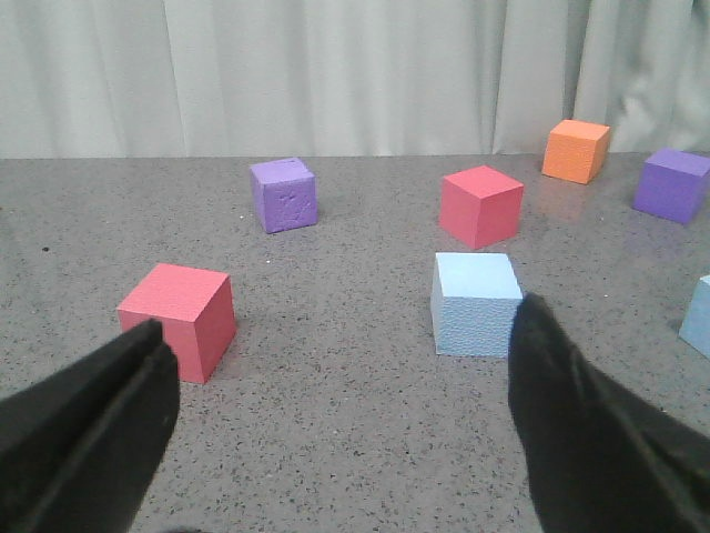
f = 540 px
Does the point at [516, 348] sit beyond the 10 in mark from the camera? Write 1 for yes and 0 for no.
0
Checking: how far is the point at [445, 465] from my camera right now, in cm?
34.9 cm
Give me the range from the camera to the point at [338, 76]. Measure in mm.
737 mm
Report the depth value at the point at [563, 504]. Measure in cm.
8.8 cm
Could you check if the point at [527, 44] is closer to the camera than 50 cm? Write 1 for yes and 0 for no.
0
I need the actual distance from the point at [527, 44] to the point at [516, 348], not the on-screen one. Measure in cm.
69.1 cm
